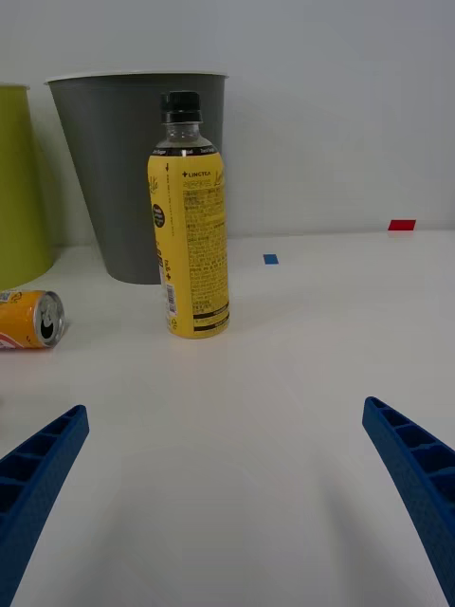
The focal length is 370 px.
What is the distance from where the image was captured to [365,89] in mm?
528

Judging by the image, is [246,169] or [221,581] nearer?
[221,581]

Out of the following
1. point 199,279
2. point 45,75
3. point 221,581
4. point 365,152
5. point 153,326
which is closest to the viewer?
point 221,581

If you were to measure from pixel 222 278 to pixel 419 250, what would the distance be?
36.3cm

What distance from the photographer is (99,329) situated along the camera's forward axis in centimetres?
37.8

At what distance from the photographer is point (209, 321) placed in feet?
1.15

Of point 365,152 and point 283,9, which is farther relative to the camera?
point 365,152

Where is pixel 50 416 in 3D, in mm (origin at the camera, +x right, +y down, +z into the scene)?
(-129, 83, 271)

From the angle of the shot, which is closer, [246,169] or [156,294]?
[156,294]

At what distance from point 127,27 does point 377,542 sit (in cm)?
59.4

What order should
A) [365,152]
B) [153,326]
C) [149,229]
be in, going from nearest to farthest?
[153,326]
[149,229]
[365,152]

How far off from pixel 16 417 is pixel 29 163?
0.34m

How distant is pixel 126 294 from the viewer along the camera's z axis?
44.8 centimetres

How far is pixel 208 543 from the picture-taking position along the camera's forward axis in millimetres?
188

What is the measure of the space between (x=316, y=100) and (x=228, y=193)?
0.597ft

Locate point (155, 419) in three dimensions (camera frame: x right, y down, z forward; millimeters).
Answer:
(-50, 83, 266)

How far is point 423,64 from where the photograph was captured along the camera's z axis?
1.691 feet

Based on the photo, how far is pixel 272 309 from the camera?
40.5 cm

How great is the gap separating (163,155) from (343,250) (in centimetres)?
35.4

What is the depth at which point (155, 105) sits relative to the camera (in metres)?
0.36

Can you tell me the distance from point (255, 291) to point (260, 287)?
1.1 cm

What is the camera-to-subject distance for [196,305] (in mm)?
337

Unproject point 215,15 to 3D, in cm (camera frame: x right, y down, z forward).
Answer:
(-1.4, -37.1, 47.3)
